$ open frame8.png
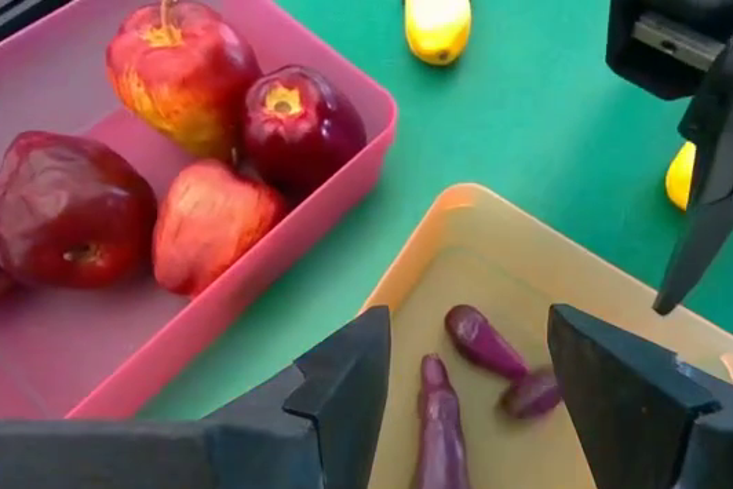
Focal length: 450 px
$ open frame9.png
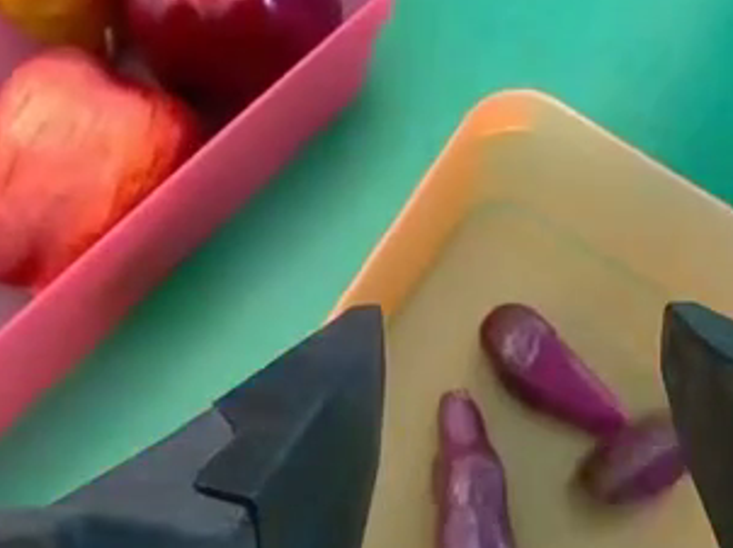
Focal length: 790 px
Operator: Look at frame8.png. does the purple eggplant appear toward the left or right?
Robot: right
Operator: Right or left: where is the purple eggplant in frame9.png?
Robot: right
